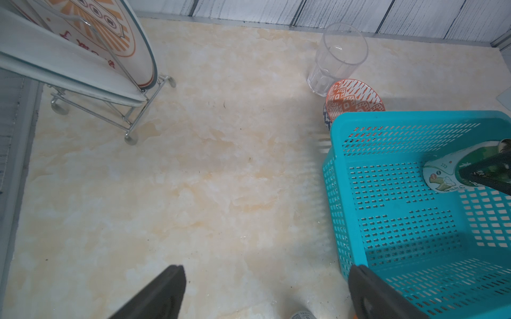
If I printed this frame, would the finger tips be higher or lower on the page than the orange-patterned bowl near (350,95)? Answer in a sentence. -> The finger tips are lower in the frame.
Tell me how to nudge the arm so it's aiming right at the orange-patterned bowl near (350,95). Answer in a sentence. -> In the plane perpendicular to the gripper's axis, the tool must move to align with the orange-patterned bowl by 16.8 cm to the right and 4.8 cm up.
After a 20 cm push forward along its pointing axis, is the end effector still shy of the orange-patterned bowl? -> yes
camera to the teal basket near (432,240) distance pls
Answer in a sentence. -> The camera sees the teal basket at a depth of 33.5 cm.
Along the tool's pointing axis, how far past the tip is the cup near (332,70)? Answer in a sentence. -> The fingertips would draw even with the cup near (332,70) after a forward move of 28.2 cm.
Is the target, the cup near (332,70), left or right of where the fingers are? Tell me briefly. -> The cup near (332,70) is positioned to the gripper's right.
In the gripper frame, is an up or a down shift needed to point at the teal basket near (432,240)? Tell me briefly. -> You'd move down.
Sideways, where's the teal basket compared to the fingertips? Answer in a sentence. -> Measured sideways from the fingers, the position of the teal basket is 32.2 cm to the right.
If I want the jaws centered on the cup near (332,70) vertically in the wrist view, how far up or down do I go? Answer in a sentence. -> The up/down move of the end effector in its own frame that lines it up with the cup near (332,70) is 8.8 cm up.
